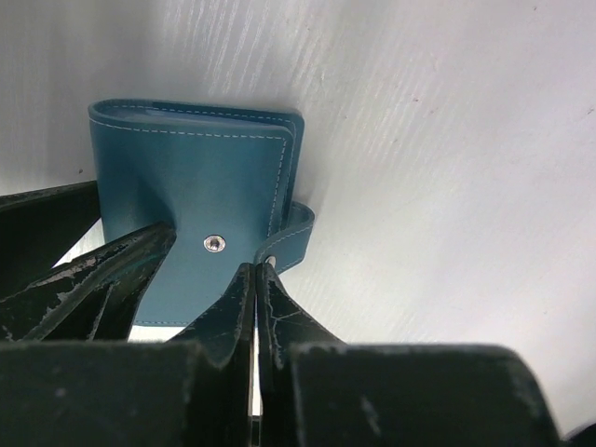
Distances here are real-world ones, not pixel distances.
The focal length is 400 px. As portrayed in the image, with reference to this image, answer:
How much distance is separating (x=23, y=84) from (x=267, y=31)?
8.9 centimetres

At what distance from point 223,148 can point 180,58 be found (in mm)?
36

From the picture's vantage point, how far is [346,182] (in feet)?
0.591

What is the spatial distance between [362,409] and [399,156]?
156mm

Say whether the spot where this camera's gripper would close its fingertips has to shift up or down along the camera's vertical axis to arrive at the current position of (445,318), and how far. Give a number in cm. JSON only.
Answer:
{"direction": "down", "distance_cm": 4.0}

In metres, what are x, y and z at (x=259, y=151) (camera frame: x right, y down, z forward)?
(-0.014, -0.026, 0.142)

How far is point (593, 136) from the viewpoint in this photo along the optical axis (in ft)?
0.610

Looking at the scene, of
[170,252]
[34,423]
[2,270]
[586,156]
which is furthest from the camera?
[586,156]

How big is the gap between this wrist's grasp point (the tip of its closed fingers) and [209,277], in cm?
3.5

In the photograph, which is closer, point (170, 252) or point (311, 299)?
point (170, 252)

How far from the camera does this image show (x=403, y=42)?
149 mm

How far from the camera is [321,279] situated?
8.43 inches

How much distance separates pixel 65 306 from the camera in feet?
0.330

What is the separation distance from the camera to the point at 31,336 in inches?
3.46

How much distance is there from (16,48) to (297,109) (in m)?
0.101

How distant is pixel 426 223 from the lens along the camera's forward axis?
201 millimetres

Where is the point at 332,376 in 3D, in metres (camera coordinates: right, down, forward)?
(0.003, 0.012, 0.033)

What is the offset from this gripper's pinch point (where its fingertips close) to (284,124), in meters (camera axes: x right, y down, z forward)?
(0.011, -0.055, 0.005)

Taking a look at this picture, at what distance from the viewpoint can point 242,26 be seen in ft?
0.447

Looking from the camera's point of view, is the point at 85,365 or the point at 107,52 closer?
the point at 85,365

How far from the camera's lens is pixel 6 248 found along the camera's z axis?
125 mm

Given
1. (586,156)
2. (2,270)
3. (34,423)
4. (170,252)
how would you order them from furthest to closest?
(586,156) → (170,252) → (2,270) → (34,423)

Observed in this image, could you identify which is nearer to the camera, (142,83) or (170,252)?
(142,83)

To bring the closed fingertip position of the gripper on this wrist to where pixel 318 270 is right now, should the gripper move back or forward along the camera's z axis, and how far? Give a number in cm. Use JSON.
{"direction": "forward", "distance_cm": 6.1}

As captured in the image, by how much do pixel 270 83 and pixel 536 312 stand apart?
216mm

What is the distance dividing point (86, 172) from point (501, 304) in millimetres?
236

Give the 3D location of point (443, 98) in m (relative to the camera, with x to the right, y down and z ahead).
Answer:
(0.057, -0.049, 0.164)
